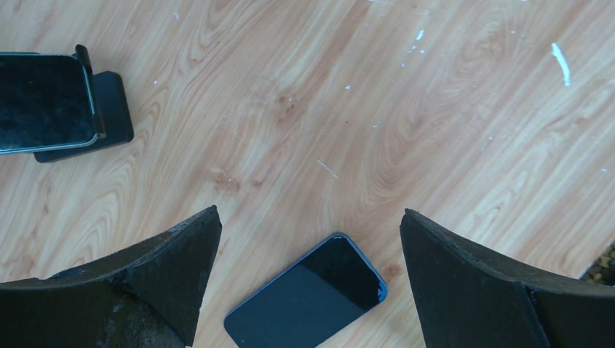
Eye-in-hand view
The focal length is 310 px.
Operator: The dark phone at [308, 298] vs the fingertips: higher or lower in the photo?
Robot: lower
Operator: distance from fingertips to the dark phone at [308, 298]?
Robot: about 158 millimetres
